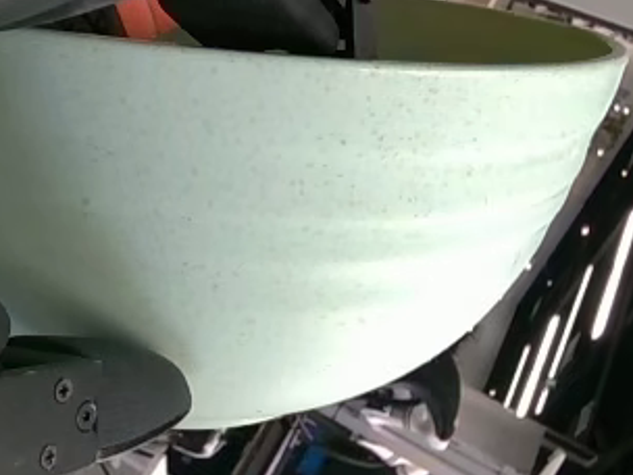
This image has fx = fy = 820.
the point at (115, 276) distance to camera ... 0.10 metres.
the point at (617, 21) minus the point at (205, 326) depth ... 0.97 metres.
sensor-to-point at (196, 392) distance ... 0.11 metres.
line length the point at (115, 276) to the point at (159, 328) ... 0.01 metres.
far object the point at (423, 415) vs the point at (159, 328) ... The point at (423, 415).
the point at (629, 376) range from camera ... 6.02 metres.
